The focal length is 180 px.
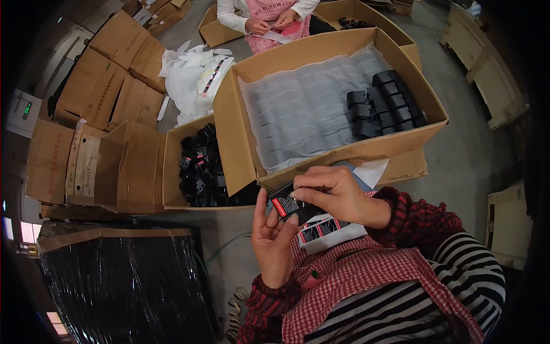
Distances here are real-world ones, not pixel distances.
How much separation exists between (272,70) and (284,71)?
2.13 inches

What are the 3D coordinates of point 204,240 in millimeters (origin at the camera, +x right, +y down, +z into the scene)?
(-431, 419, 1032)

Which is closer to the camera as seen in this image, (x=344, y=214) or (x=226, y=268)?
(x=344, y=214)

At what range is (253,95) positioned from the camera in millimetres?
697

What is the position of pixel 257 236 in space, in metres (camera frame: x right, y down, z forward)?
(-0.020, 0.095, 0.261)

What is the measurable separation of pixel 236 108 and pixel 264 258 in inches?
19.02

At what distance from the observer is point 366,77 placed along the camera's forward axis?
583 mm

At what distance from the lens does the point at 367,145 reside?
0.43 meters

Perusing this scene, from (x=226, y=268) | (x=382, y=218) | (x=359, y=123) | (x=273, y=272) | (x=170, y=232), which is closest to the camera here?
(x=382, y=218)

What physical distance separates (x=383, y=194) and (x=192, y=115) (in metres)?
1.15

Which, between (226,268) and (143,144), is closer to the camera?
(143,144)

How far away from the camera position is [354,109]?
558 mm

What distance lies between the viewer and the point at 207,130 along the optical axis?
0.96 metres

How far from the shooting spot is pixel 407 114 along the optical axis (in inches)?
18.00

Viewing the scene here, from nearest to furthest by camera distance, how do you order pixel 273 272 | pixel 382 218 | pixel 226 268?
pixel 382 218 < pixel 273 272 < pixel 226 268

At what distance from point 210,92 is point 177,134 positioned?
342mm

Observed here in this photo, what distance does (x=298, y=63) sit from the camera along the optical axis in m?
0.66

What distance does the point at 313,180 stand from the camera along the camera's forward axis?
242mm

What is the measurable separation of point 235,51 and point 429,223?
1629 mm

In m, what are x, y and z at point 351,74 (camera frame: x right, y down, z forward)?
(0.341, -0.428, 0.600)

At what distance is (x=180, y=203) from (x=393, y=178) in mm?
1160

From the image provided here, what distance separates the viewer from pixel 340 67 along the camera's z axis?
2.038ft
